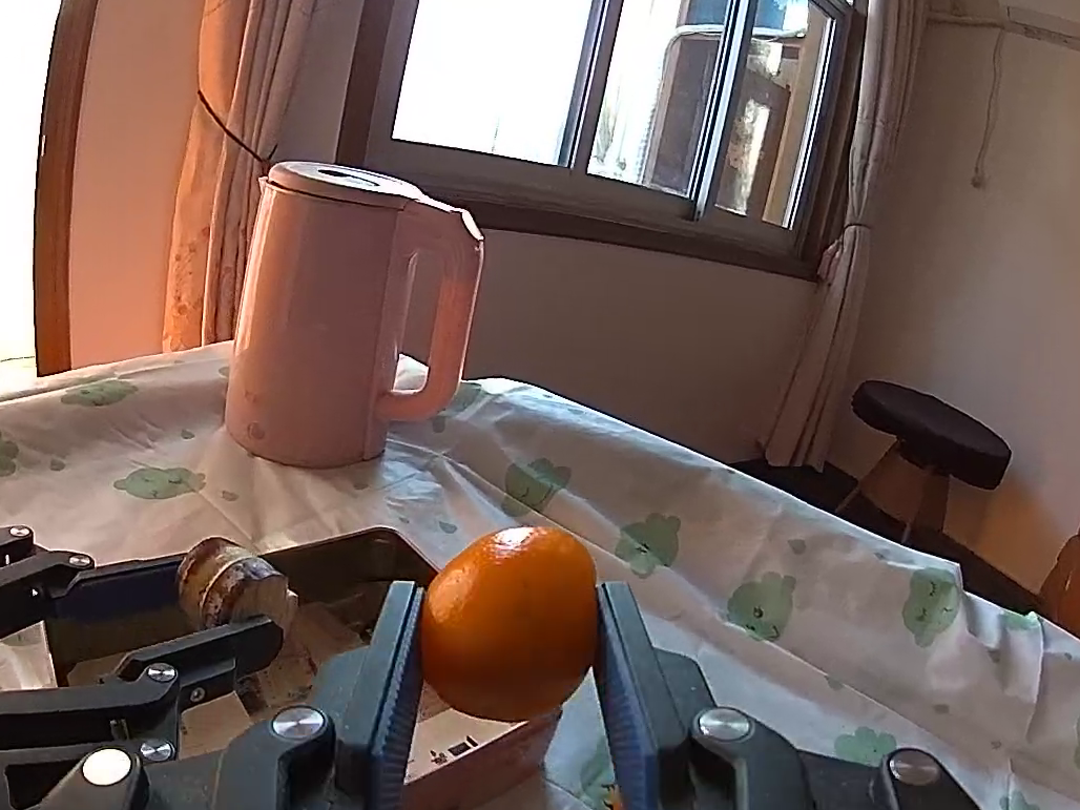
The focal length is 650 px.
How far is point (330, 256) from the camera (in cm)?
42.0
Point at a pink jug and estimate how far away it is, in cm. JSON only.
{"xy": [340, 239], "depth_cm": 41.5}
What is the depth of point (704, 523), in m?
0.44
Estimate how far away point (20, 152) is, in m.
0.78
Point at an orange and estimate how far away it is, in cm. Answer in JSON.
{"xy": [510, 608], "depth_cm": 10.3}
